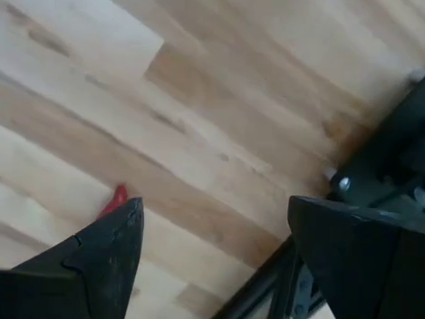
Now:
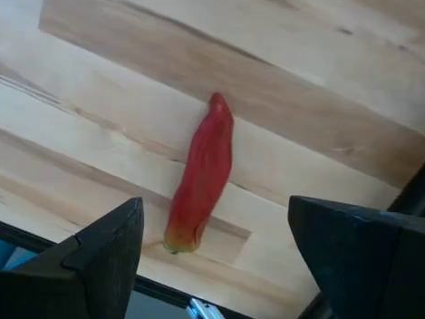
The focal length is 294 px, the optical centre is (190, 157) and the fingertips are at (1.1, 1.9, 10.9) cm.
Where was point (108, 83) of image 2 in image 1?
[30, 161]
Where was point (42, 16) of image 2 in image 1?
out of view
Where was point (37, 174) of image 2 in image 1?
out of view
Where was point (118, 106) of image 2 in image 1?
[36, 180]
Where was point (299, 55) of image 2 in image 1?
[188, 167]
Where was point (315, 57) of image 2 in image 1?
[200, 171]
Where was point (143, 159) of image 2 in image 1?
[53, 223]
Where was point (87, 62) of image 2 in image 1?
[13, 141]
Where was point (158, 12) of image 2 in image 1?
[84, 117]
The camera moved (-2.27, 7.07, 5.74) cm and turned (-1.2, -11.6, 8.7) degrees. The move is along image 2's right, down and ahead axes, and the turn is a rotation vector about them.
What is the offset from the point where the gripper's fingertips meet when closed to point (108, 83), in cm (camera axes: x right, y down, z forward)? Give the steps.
Same point in image 1: (30, 161)
Lens distortion: small
Without the rotation = (30, 161) rotated by (1.2, 11.6, -8.7) degrees = (102, 173)
Parallax in y = 173 − 83 = 90 px
Pixels from centre = 173 − 157 = 16 px
Depth = (focal length × move down − pixels from centre × move ahead) / parallax = (294 × 7.07 − 16 × 5.74) / 90 = (2078.58 − 91.84) / 90 = 1986.74 / 90 = 22.1 cm
Right of the camera = (x − centre x) × depth / focal length = (108 − 190) × 22.1 / 294 = -6.2 cm
Down from the camera = (y − centre y) × depth / focal length = (83 − 157) × 22.1 / 294 = -5.6 cm
From the fingertips = (right, down, depth) − fingertips = (-6.2, -5.6, 22.1) − (1.1, 1.9, 10.9) = (-7.3, -7.5, 11.2) cm
Between the fingers? no
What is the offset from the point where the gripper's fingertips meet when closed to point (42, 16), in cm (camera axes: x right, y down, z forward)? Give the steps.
Same point in image 1: out of view, so can't triangulate
Depth by eye ≈ 20.6 cm
Right of the camera ≈ -10.5 cm
Down from the camera ≈ -10.0 cm
From the fingertips = (right, down, depth) − fingertips = (-10.5, -10.0, 20.6) − (1.1, 1.9, 10.9) = (-11.6, -11.9, 9.7) cm
Between the fingers? no
